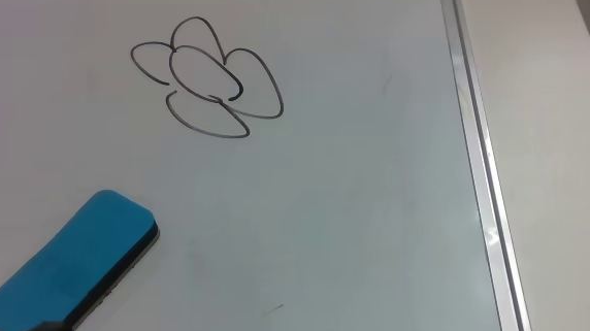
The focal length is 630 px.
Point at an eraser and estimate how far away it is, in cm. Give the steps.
Position in the image: (73, 265)
Edge pixels: (45, 245), (101, 301)
Size in pixels = sqrt((101 - 45)^2 + (301 - 245)^2) = 79 px
Real size: about 5.3 cm
Depth = focal length * real size / size in pixels = 630 * 5.3 / 79 = 42.3 cm
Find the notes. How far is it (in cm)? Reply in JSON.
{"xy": [206, 77], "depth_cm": 54.9}
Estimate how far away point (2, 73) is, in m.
0.544
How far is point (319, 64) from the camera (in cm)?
56.3
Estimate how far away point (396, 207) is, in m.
0.465
